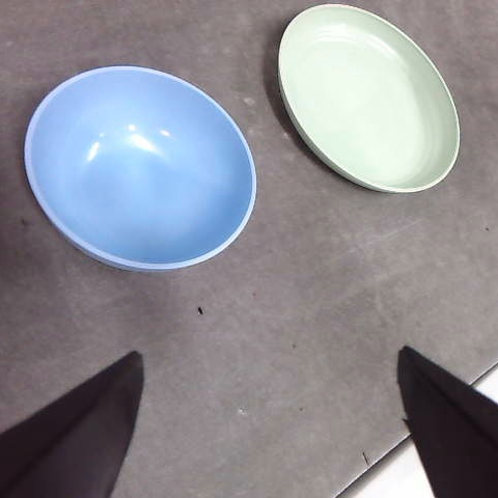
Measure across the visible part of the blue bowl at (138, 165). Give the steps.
Actual size ≈ 14.2 cm
Edges: (26, 168), (253, 168)
Size in the image = 253 - 26 = 227 px
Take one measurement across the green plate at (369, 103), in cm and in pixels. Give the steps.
Actual size ≈ 20.0 cm
Edges: (290, 23), (444, 177)
Size in the image = √((444 - 290)² + (177 - 23)²) = 218 px
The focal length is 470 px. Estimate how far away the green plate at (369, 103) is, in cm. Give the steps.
Depth = focal length · actual size / size in the image = 470 · 20.0 / 218 = 43.1 cm
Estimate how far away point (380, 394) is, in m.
0.36
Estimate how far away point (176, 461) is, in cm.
28.7
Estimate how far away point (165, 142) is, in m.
0.34
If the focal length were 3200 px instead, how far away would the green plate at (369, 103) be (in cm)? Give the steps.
Depth = focal length · actual size / size in the image = 3200 · 20.0 / 218 = 293.6 cm
